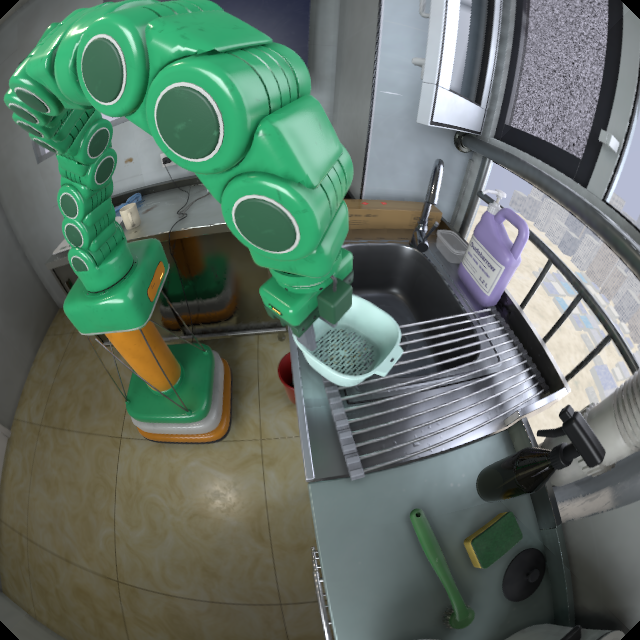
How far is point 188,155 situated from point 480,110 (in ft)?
3.124

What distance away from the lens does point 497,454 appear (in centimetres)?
37.6

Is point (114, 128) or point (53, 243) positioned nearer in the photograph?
point (114, 128)

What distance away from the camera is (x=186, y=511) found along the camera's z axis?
862mm

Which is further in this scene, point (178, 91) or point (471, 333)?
point (471, 333)

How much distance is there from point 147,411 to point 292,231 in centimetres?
109.5

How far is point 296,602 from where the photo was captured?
2.068 feet

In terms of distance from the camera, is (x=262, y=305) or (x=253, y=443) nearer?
(x=253, y=443)

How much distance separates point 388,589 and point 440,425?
304 mm

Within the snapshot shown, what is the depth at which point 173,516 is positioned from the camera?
0.833 m

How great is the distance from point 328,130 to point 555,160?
798mm

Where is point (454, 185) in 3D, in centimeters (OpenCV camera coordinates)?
(54.0, -54.0, 87.2)

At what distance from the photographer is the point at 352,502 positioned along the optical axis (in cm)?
33.8

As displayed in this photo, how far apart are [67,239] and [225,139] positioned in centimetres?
65.4

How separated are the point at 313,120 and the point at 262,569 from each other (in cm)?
132.1

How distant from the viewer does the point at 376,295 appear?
93.5 centimetres

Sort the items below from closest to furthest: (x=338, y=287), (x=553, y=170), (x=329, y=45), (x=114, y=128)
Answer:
(x=338, y=287)
(x=553, y=170)
(x=329, y=45)
(x=114, y=128)

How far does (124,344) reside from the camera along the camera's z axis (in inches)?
26.92

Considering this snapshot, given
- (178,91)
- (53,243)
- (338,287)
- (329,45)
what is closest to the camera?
(178,91)

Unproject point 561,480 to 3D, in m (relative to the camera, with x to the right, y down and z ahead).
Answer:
(0.471, 0.313, 0.291)

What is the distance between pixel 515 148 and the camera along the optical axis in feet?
1.824

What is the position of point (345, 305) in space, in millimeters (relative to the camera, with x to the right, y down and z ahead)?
(26, -15, 264)

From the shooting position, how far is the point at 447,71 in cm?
35.7
